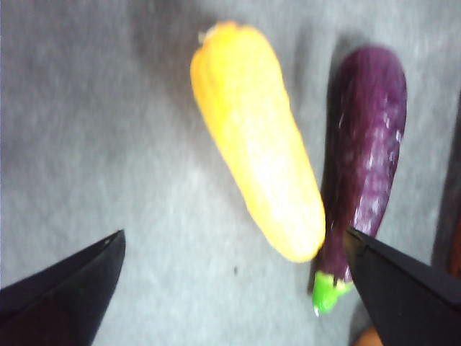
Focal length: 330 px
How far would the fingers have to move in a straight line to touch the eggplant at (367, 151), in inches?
4.1 in
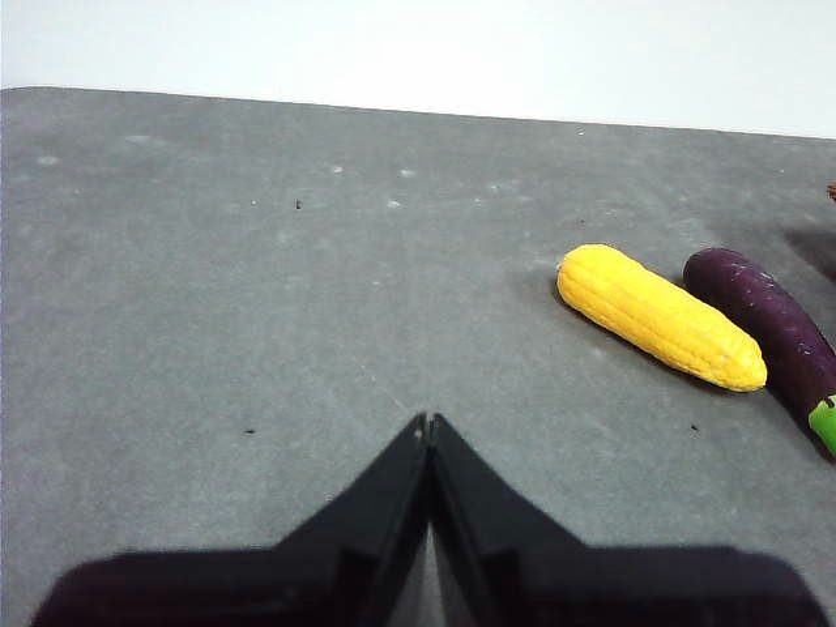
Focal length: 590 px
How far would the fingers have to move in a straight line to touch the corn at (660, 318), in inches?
9.4 in
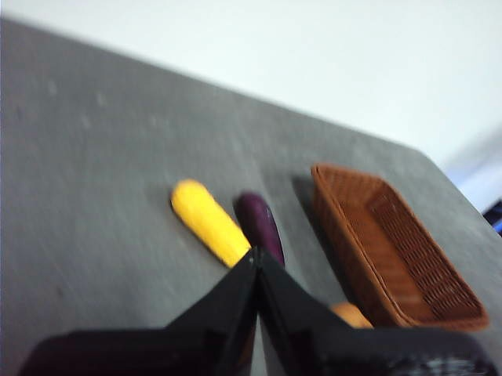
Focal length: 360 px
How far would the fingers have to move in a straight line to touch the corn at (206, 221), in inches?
10.9 in
